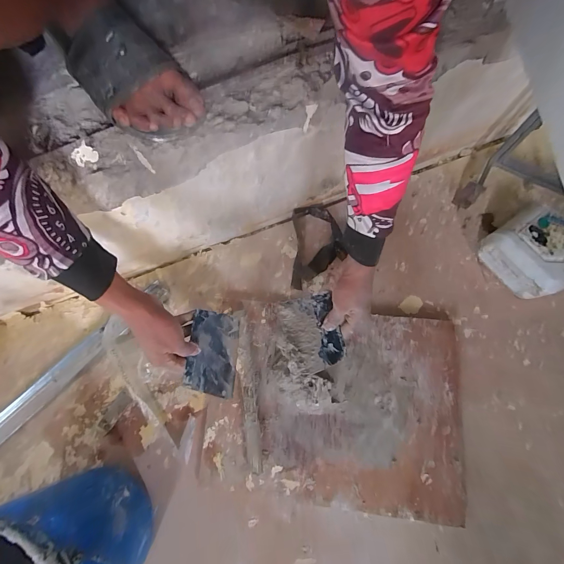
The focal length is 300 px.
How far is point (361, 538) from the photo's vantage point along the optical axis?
546 millimetres

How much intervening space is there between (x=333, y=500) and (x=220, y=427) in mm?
245

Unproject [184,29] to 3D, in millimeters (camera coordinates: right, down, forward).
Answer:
(-149, -386, 453)

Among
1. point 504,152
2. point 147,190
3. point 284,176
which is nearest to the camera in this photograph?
point 147,190

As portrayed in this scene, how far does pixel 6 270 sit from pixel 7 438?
1.176 ft

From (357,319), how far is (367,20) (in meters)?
0.362

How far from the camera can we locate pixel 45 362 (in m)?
0.625

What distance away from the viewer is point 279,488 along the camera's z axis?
0.547 m

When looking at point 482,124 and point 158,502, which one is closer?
point 158,502

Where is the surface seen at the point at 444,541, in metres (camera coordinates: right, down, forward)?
(0.301, 0.482, 0.548)

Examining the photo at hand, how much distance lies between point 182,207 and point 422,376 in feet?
1.821

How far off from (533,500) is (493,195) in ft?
2.028

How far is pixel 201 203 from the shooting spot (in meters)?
0.521

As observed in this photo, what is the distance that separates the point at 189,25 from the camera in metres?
0.457

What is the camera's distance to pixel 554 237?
1.824 ft

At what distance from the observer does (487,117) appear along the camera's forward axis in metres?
0.613

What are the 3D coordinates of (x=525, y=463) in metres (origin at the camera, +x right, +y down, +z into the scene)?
(0.467, 0.349, 0.568)

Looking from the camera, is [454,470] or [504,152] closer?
[454,470]

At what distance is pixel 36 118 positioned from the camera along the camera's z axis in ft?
1.409

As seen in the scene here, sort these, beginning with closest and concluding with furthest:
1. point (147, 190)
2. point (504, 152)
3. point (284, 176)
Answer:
point (147, 190) < point (284, 176) < point (504, 152)

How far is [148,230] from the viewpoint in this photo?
54.1 cm

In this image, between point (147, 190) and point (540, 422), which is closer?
point (147, 190)

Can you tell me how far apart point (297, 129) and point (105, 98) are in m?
0.258
